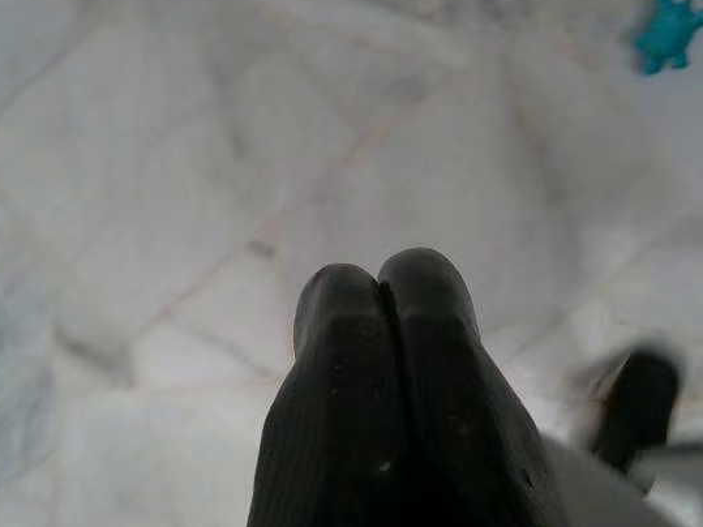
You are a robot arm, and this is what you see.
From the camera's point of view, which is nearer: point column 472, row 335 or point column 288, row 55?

point column 472, row 335

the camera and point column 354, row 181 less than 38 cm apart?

Nope

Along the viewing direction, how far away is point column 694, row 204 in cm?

62.2

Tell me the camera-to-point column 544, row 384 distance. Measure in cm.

63.2

